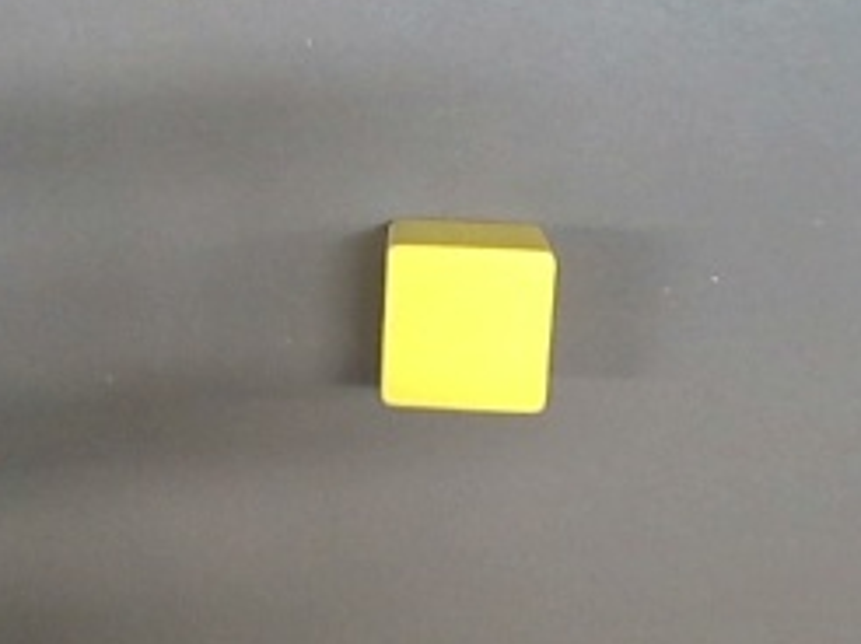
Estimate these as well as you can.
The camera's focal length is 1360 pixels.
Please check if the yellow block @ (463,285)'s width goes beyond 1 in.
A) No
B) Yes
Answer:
B
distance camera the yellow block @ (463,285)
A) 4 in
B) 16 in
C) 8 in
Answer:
B
